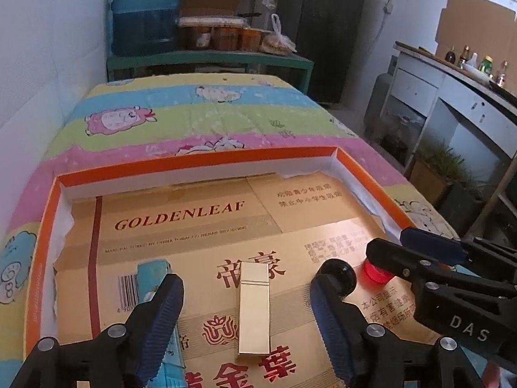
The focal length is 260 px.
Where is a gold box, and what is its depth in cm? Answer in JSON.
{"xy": [253, 310], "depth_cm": 14.3}
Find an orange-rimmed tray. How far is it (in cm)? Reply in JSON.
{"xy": [190, 163], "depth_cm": 23.7}
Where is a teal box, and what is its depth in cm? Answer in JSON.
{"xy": [154, 274], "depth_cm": 15.4}
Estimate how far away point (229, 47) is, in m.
0.887
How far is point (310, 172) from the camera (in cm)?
29.0
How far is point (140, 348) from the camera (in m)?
0.068
